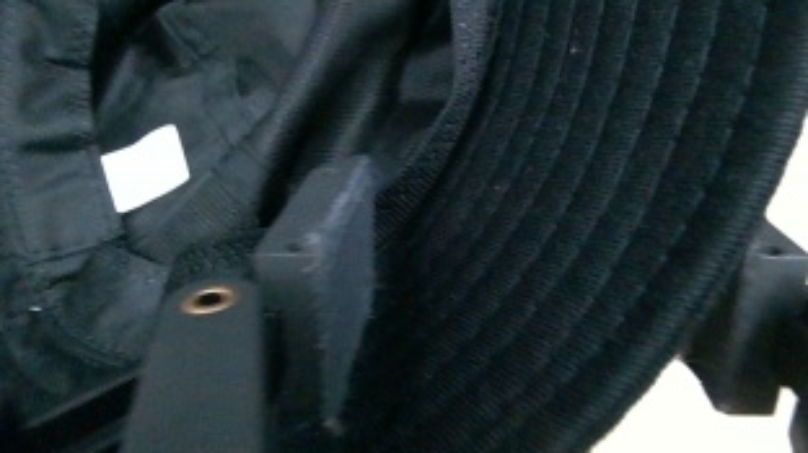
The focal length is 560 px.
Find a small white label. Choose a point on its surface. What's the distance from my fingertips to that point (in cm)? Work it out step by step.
Where the fingertips would meet: pixel (504, 200), depth: about 11.4 cm
Small white label: pixel (146, 166), depth: about 19.6 cm
Forward = object depth - fingertip depth = 19.6 - 11.4 = 8.2 cm
Right of the fingertips: about -11.8 cm
Down from the fingertips: about -0.6 cm
Distance = sqrt(forward^2 + right^2 + down^2) = sqrt(8.2^2 + (-11.8)^2 + (-0.6)^2) = 14.4 cm
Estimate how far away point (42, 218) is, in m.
0.182
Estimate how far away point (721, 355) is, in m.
0.077
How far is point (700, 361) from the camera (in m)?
0.083
